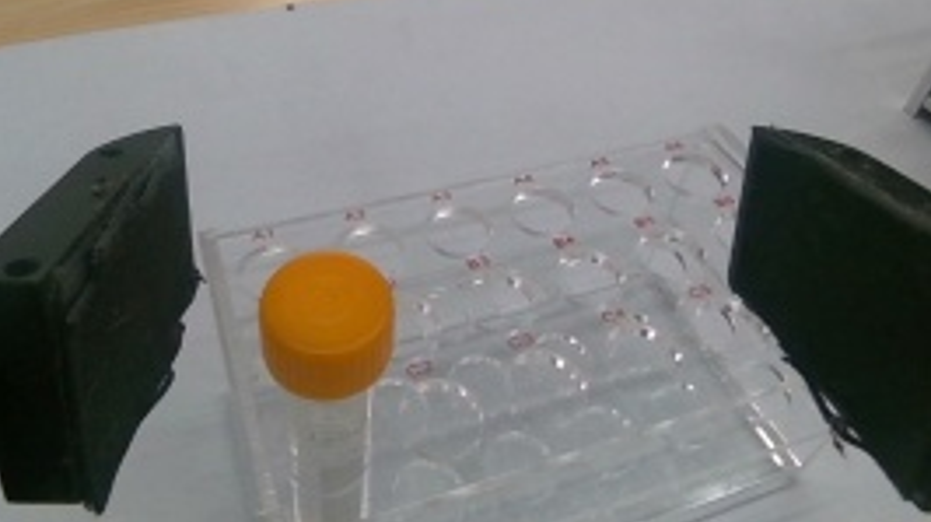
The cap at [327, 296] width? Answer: roughly 0.020 metres
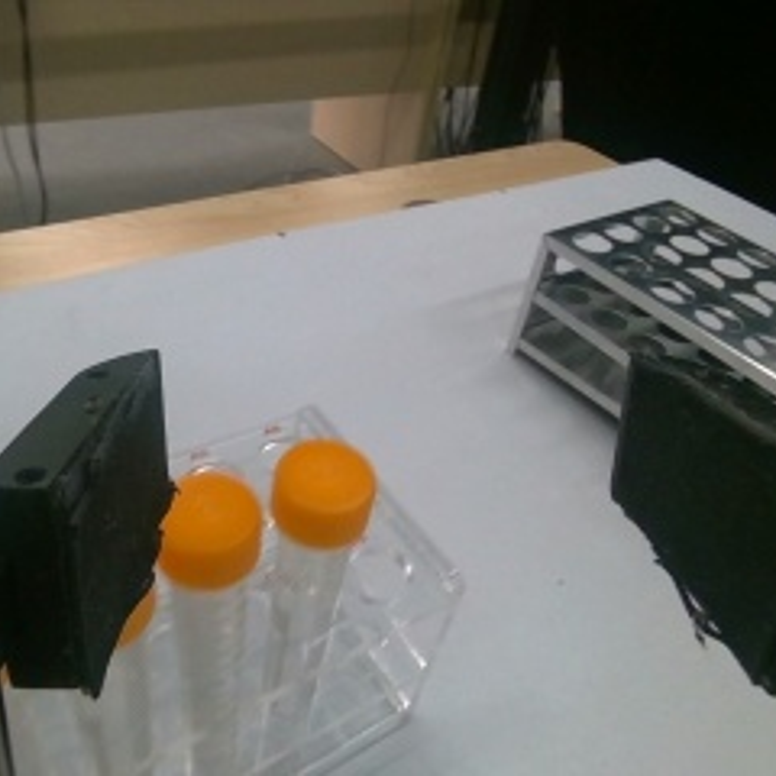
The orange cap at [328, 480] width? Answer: roughly 0.020 metres
